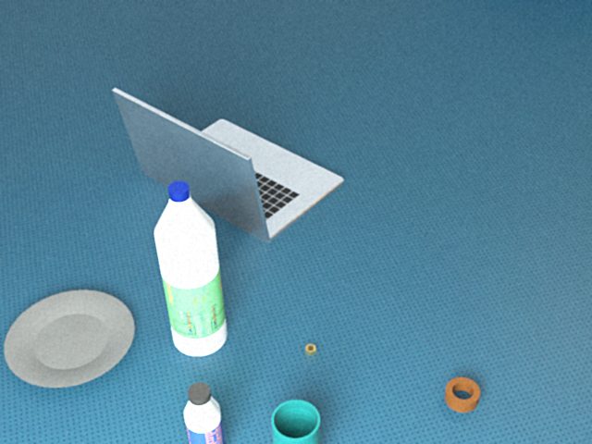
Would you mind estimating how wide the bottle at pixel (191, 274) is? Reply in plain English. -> roughly 0.09 m
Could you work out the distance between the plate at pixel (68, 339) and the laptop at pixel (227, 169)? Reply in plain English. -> approx 0.39 m
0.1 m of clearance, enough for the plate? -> No.
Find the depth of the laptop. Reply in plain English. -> About 1.48 m from the camera.
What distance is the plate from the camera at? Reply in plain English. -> It's 1.41 m away.
